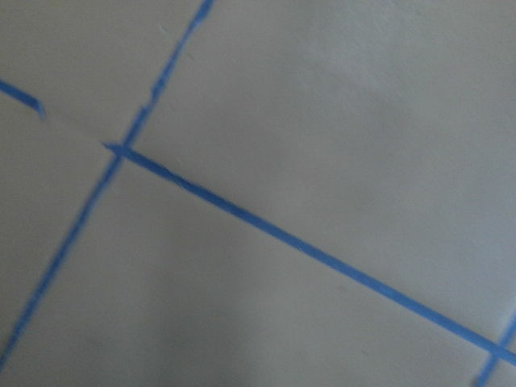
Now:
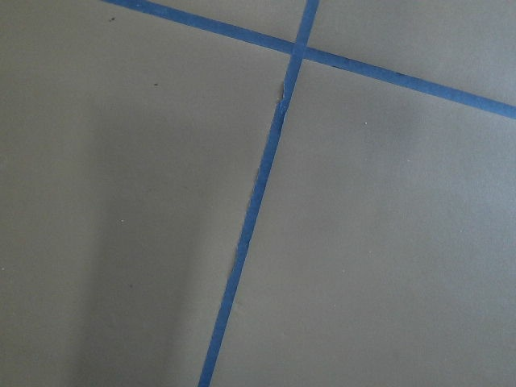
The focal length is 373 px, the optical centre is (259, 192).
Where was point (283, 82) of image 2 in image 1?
[480, 373]
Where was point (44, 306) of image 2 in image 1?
out of view
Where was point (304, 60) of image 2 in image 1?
[503, 358]
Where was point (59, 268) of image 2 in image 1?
out of view
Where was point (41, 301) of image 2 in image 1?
out of view
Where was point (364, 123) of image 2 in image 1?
out of view
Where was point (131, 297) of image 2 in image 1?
out of view
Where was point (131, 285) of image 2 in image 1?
out of view
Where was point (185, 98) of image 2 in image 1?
[389, 369]
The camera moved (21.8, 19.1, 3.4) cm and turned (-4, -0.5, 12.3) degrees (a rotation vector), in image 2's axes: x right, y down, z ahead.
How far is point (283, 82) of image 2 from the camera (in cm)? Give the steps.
In image 1: (480, 373)
Lens distortion: small
With the camera's turn undone = (480, 373) rotated by (4, 0.5, -12.3) degrees = (509, 293)
Parallax in x = 509 - 283 = 226 px
Pixels from centre = 509 - 259 = 250 px
Depth = (focal length × move right - pixels from centre × move ahead) / parallax = (373 × 21.8 - 250 × 3.4) / 226 = (8131.4 - 850) / 226 = 7281.4 / 226 = 32.2 cm
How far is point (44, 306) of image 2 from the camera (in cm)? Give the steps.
In image 1: out of view, so can't triangulate
Depth by eye ≈ 33.5 cm
